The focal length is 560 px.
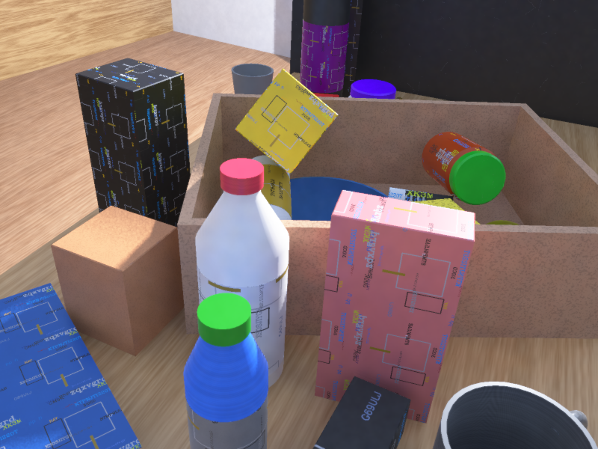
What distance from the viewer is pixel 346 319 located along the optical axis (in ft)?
1.341

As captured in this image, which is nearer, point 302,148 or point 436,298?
point 436,298

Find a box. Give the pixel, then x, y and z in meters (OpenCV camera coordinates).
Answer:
(120,278), at (-0.141, 0.042, 0.441)

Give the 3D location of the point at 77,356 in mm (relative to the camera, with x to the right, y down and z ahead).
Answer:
(-178, 106, 450)

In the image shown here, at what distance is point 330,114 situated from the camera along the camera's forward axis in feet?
1.616

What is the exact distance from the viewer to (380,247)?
0.368m

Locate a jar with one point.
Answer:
(463, 168)

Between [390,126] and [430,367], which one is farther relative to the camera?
[390,126]

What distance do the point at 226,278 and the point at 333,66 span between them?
62.2 cm

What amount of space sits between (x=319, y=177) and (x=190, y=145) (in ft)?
0.847

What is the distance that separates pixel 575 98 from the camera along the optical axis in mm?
977

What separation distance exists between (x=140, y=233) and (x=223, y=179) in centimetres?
13.9

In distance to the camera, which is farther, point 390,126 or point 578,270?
point 390,126

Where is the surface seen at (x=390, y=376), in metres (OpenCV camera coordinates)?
(0.070, 0.116, 0.427)

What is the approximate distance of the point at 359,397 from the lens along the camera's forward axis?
0.412m

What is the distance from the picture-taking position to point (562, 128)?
97.2 centimetres

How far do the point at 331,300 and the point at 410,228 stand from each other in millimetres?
85

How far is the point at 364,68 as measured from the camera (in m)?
1.101

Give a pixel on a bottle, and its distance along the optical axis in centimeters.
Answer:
(247, 256), 38.6 centimeters

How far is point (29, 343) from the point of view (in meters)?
0.460
